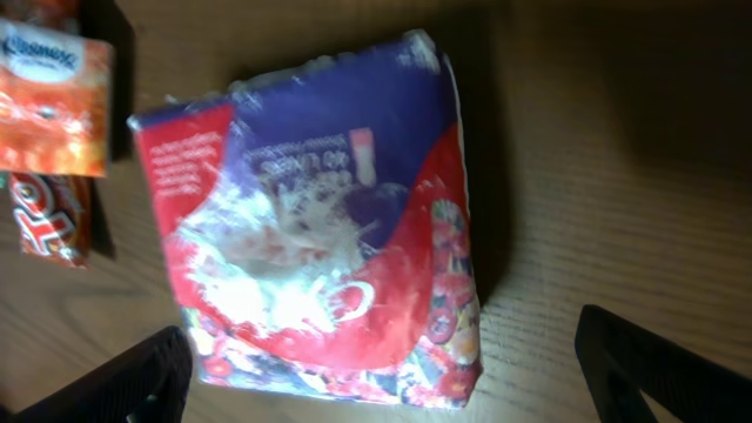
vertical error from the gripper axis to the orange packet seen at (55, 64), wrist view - 0.059 meters up
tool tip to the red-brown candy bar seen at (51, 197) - 0.242 meters
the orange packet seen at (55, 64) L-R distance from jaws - 0.159 meters to the left
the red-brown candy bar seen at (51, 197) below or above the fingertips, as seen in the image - above
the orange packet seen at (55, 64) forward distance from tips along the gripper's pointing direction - 0.129 meters
